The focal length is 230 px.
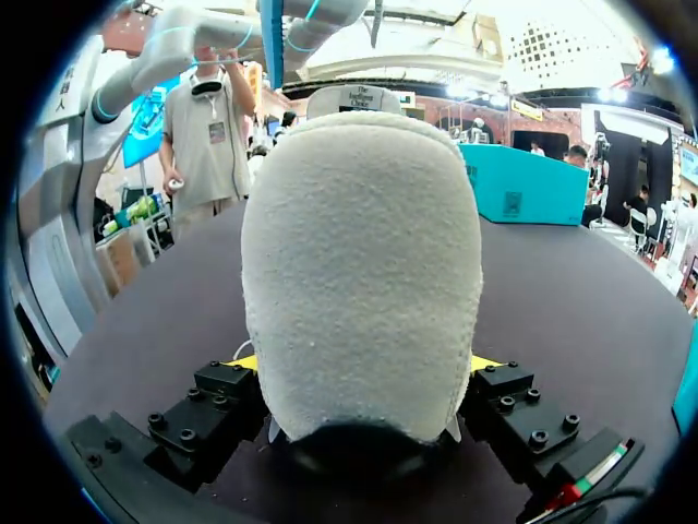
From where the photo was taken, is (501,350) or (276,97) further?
(276,97)

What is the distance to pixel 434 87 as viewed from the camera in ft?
15.172

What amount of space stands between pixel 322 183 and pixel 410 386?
0.168ft

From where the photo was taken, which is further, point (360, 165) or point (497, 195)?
point (497, 195)

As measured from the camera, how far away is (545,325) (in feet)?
0.470

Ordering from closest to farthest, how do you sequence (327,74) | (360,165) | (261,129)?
(360,165) < (261,129) < (327,74)

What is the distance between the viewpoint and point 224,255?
294mm

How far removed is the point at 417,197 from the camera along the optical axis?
0.049 m

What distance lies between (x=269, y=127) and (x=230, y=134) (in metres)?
4.486

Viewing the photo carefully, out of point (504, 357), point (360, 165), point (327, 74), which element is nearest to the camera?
point (360, 165)

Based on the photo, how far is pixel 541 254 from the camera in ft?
0.825

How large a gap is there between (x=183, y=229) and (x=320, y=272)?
1058 mm

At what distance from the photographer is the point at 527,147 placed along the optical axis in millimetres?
3942

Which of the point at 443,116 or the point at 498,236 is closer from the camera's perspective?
the point at 498,236

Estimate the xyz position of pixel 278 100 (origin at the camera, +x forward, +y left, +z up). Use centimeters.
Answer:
(444.8, 221.7, 430.8)

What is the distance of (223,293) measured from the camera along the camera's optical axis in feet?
0.687

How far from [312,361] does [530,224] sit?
0.474 metres

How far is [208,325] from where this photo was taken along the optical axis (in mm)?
165

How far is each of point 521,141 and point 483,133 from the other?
5.475ft

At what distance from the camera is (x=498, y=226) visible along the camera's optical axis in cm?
34.9

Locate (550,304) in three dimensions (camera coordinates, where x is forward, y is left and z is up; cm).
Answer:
(16.5, -17.7, -3.4)

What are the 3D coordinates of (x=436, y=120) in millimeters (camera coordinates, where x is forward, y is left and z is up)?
(5077, -1951, 4007)

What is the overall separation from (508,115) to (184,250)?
674.5 cm
